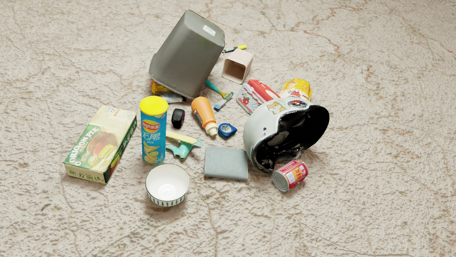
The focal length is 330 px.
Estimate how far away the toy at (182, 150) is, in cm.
100.1
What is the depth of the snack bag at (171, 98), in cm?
114.0
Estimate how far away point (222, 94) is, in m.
1.199
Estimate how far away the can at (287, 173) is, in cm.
96.8
